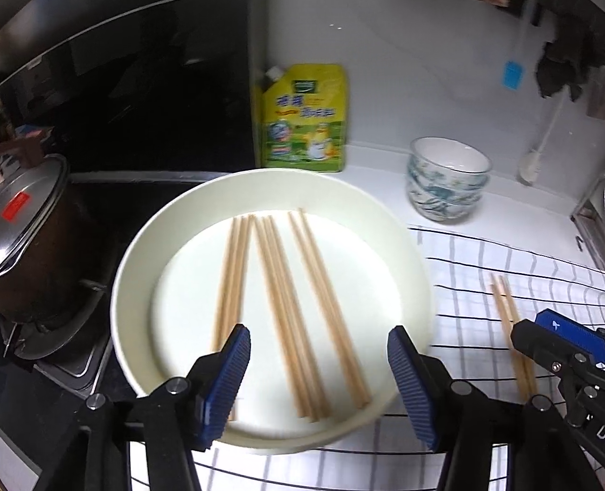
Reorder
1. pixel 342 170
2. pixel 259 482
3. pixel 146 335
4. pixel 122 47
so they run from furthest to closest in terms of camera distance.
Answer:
pixel 342 170, pixel 122 47, pixel 146 335, pixel 259 482

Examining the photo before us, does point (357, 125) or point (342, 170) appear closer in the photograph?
point (357, 125)

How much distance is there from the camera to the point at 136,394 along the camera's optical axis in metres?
0.231

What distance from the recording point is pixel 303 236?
33.8 cm

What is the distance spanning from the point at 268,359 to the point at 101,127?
0.475 m

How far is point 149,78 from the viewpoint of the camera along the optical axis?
0.324 meters

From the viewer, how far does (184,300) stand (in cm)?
27.9

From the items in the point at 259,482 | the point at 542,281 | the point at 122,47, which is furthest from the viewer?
the point at 542,281

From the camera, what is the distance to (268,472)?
0.193 m

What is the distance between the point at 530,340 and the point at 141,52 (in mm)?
506

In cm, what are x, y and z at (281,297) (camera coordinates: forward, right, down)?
(28.2, -2.1, 5.1)

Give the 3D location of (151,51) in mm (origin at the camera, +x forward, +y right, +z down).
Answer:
(292, -211, -267)

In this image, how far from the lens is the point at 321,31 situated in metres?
0.329

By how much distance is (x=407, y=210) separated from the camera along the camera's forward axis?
0.414 meters

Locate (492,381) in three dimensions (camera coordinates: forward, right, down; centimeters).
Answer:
(24.3, 20.8, 14.9)

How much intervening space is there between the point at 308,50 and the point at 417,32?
6.32 inches

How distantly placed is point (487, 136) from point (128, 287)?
0.548 metres

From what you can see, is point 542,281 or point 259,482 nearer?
point 259,482

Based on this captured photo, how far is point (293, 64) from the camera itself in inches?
14.70

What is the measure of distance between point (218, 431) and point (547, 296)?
0.456m

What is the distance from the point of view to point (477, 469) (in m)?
0.041

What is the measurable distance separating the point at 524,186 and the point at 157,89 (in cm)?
65.2

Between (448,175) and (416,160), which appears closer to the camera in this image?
(448,175)
